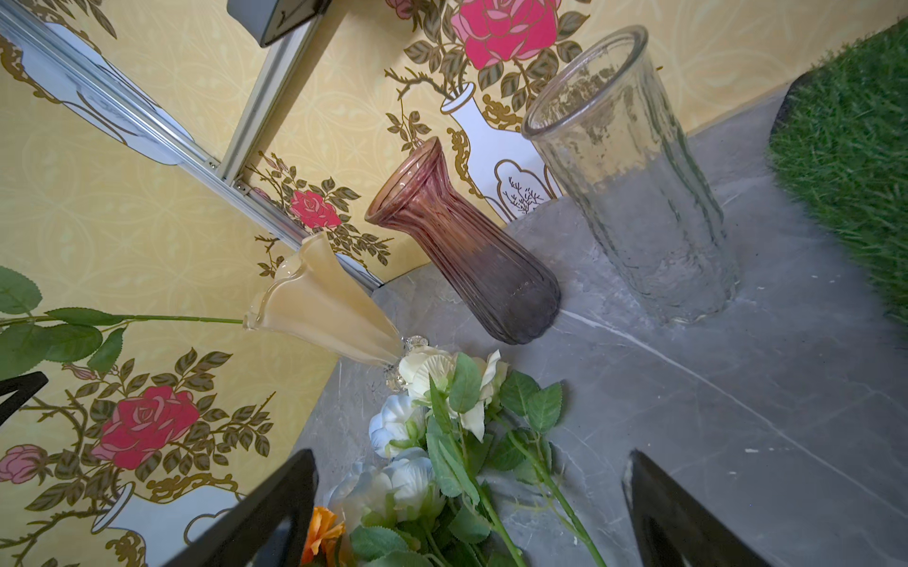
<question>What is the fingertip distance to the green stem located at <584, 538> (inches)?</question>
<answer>7.4 in</answer>
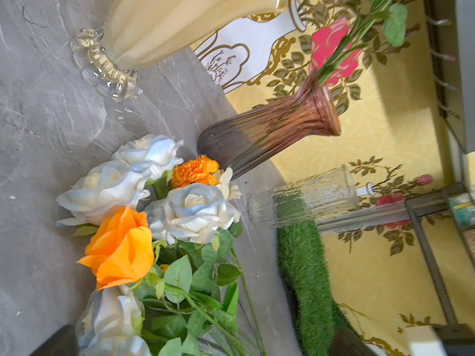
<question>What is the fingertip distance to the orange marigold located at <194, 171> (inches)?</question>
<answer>11.0 in</answer>
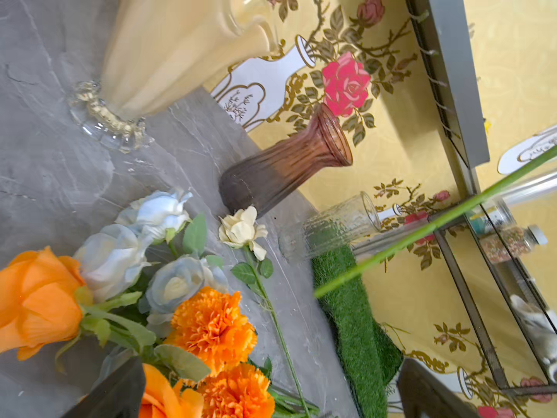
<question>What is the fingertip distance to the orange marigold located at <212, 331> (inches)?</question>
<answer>5.0 in</answer>
